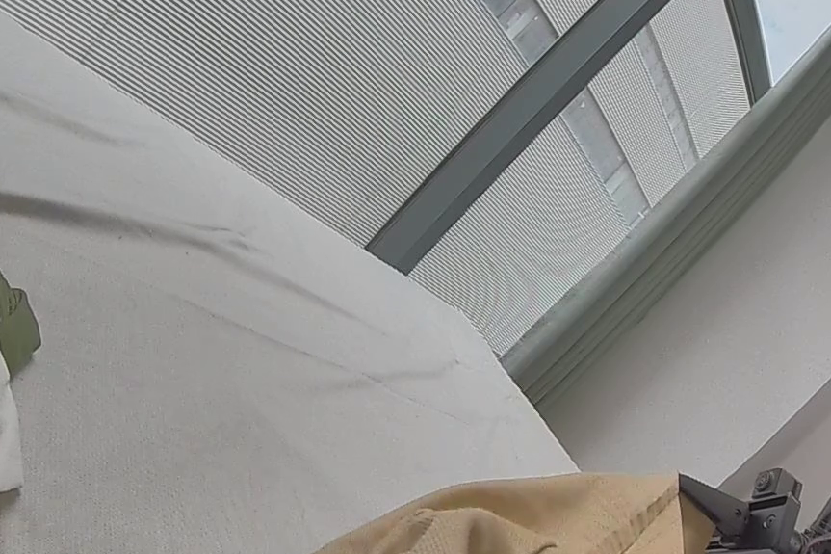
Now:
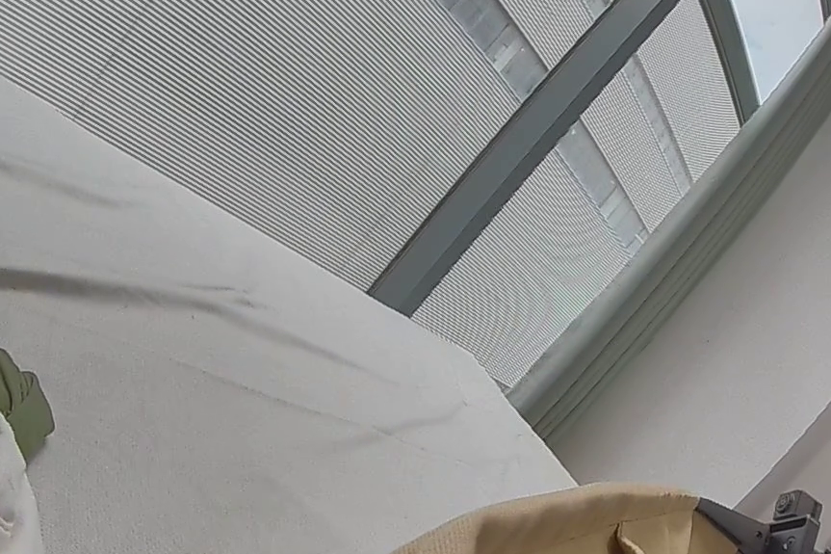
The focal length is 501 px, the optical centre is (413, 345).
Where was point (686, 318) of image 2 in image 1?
[682, 296]
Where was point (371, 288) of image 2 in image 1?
[368, 244]
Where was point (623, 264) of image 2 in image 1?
[623, 238]
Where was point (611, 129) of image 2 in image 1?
[620, 101]
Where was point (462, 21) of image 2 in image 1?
out of view
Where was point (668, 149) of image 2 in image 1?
[676, 125]
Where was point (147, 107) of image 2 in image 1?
[151, 52]
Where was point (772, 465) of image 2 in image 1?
[758, 447]
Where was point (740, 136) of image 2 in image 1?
[749, 117]
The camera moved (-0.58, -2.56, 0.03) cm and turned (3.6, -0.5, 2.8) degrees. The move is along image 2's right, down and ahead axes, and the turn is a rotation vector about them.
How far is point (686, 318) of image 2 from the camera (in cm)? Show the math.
In image 1: (682, 296)
Lens distortion: too large to triangulate
Depth by eye ≈ 205.1 cm
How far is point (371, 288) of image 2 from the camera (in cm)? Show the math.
In image 1: (368, 244)
Lens distortion: small
Corrected for the turn = (368, 244) rotated by (-3.6, 0.5, -2.8) degrees = (369, 279)
Parallax in y = 279 - 288 = -9 px, too small to triangulate
Depth by eye ≈ 159.4 cm
